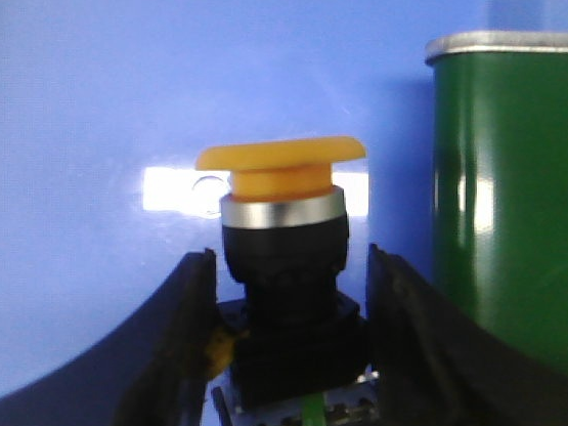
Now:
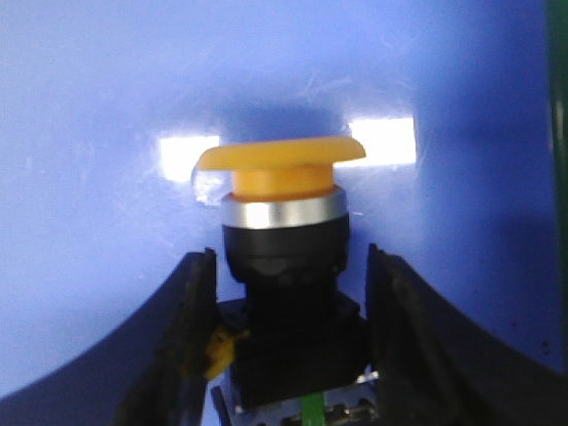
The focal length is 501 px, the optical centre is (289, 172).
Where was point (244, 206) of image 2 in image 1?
moved
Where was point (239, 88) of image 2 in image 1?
[234, 131]
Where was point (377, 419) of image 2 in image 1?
on the gripper
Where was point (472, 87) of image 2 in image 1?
[406, 149]
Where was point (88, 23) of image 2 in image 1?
[126, 70]
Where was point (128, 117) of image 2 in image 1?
[146, 143]
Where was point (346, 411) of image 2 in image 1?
moved
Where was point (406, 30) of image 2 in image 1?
[362, 102]
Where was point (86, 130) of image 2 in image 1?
[113, 150]
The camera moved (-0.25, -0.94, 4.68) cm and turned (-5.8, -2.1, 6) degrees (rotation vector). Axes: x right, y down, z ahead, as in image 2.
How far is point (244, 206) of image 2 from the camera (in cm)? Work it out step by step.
Same point in image 1: it moved, so can't triangulate
Estimated depth ≈ 11.0 cm
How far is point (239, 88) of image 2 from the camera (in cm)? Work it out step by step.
Same point in image 1: (234, 131)
Lens distortion: small
Corrected for the turn = (234, 131) rotated by (5.8, 2.1, -6) degrees = (245, 85)
Parallax in x = 245 - 239 = 6 px, too small to triangulate
Estimated depth ≈ 15.2 cm
